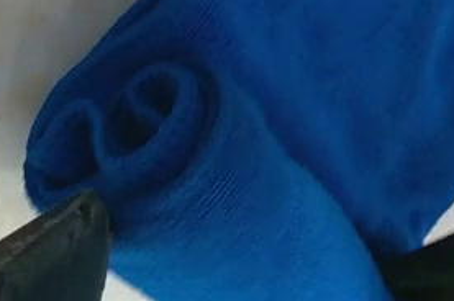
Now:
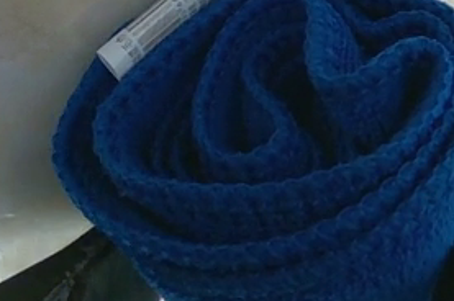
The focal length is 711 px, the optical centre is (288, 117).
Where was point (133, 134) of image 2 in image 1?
moved
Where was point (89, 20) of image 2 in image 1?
out of view
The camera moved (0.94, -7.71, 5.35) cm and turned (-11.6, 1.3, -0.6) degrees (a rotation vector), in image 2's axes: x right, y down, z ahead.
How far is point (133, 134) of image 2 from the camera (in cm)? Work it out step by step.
Same point in image 1: it moved, so can't triangulate
Depth by eye ≈ 12.1 cm
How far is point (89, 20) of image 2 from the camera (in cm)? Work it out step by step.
Same point in image 1: out of view, so can't triangulate
Depth by eye ≈ 11.9 cm
